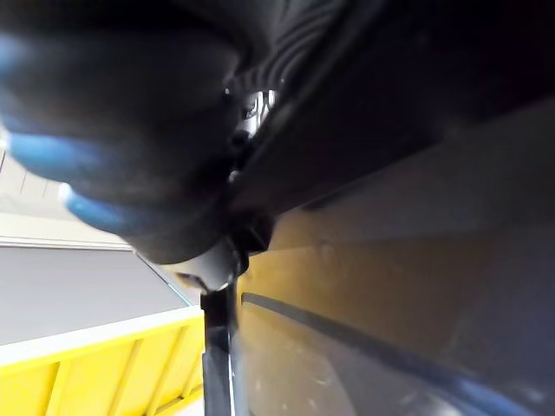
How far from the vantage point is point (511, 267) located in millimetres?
57

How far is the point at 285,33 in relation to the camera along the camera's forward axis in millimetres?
55

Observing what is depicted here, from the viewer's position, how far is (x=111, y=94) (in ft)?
0.146

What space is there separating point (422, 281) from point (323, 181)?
0.136ft

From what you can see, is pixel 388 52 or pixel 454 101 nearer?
pixel 388 52

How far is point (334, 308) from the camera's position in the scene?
0.247 ft

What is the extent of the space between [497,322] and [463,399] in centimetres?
2.0

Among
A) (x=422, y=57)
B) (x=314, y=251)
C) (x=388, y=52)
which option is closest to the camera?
(x=388, y=52)

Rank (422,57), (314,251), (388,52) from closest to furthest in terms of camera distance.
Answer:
(388,52) < (422,57) < (314,251)

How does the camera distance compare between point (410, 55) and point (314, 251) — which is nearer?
point (410, 55)

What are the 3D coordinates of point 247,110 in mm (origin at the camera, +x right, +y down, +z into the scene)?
(-7, -33, 80)

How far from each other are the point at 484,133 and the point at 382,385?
60 millimetres

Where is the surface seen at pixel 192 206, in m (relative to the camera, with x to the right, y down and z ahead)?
(-0.021, -0.003, 0.073)

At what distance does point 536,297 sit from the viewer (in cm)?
5.2

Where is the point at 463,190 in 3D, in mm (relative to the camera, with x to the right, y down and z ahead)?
(49, -7, 66)

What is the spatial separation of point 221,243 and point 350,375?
0.065 meters

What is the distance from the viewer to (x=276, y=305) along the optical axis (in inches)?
5.95

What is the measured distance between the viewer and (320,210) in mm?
79

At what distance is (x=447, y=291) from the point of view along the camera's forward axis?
0.071 meters

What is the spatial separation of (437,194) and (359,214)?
0.027m

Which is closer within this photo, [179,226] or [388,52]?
[388,52]

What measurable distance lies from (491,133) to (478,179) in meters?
0.011

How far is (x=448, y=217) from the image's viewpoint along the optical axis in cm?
7.2
